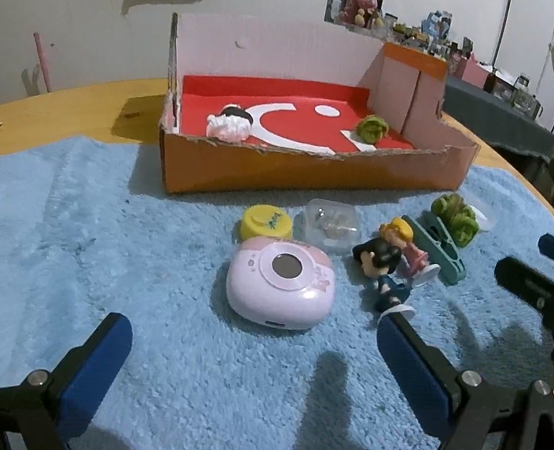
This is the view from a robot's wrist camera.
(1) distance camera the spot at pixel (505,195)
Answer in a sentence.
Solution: I'd estimate 29.1cm.
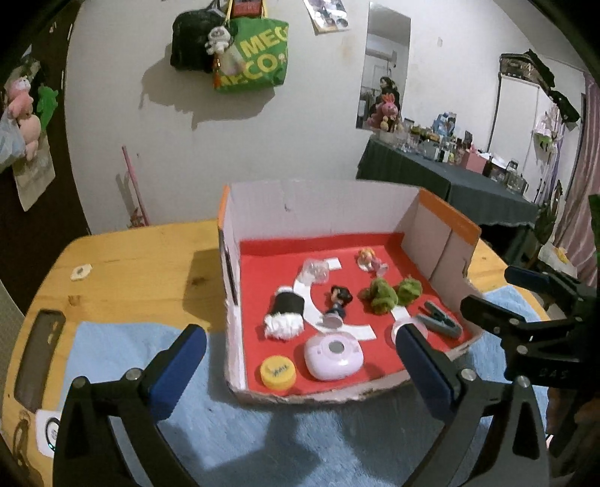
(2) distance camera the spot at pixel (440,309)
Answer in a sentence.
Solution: I'd estimate 23.9cm.
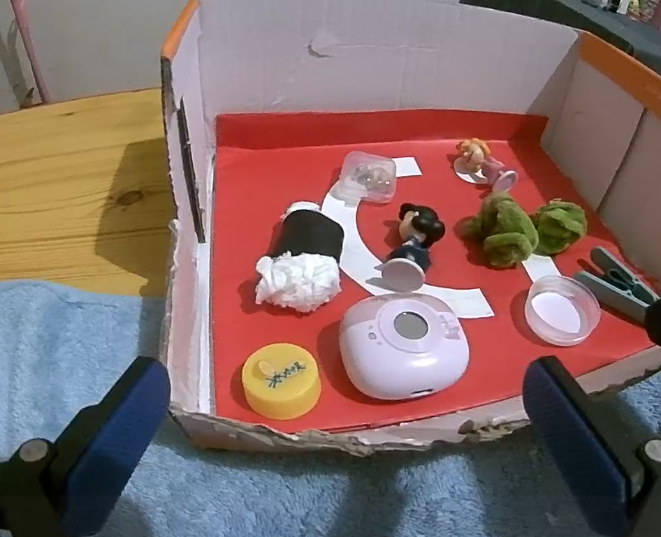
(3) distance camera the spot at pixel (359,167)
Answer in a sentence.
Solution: I'd estimate 26.2cm.
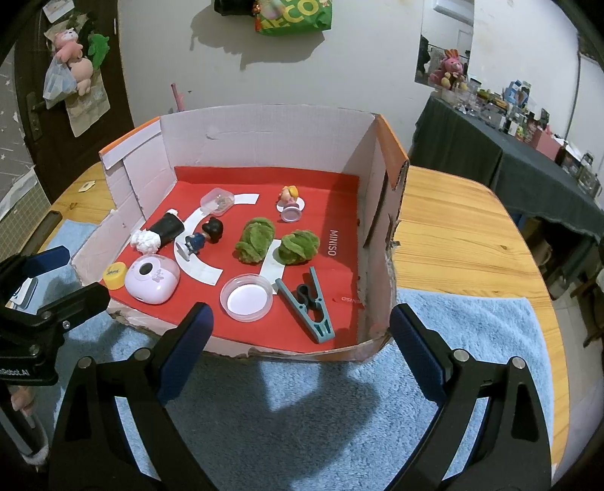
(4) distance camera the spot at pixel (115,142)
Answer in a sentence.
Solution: I'd estimate 14.8cm.
